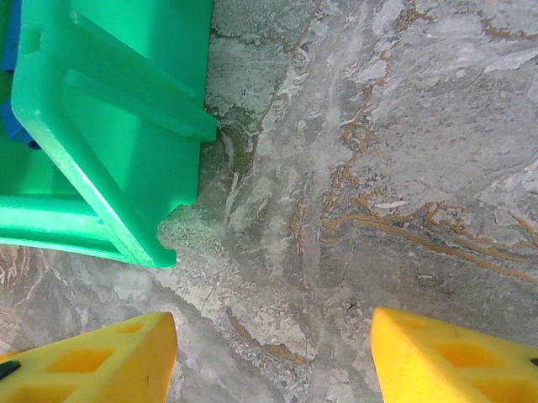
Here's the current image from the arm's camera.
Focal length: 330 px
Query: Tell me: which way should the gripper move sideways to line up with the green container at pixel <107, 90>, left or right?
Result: left
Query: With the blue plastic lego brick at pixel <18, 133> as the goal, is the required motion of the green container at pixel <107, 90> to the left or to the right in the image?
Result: left
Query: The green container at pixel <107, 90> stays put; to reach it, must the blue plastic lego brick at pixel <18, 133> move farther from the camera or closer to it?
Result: closer
